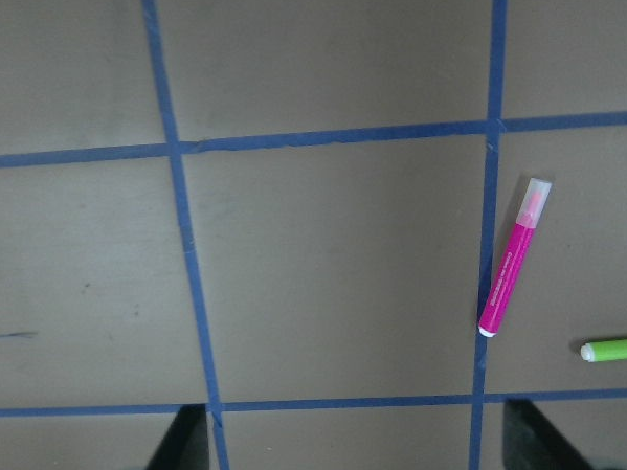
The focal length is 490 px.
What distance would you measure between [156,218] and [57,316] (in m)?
0.14

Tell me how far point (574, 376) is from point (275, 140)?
323mm

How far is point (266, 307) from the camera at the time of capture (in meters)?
0.41

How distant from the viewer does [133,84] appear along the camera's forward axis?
35.6 centimetres

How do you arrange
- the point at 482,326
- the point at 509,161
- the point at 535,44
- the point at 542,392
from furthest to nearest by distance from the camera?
the point at 542,392, the point at 482,326, the point at 509,161, the point at 535,44

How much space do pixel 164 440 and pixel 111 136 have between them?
0.984 ft

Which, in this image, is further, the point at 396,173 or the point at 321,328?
the point at 321,328

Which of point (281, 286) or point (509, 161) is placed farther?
point (281, 286)

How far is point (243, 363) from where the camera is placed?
433mm

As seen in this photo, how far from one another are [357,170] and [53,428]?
38.5cm

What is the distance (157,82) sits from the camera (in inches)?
13.97

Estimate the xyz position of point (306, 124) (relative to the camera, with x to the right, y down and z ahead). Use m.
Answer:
(-0.005, -0.082, 0.359)

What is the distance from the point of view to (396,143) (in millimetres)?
360

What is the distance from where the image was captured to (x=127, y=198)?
38.6cm

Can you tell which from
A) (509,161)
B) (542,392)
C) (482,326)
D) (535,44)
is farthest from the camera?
(542,392)

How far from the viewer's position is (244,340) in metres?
0.42

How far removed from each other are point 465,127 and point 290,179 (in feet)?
0.44

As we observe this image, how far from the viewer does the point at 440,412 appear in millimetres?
440

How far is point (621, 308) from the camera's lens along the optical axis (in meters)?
0.40

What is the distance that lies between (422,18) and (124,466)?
1.587ft

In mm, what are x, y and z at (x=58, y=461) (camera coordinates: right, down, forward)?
(-255, 226, 485)

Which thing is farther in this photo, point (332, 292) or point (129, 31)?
point (332, 292)

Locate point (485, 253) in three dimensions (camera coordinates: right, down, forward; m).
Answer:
(0.136, 0.015, 0.386)
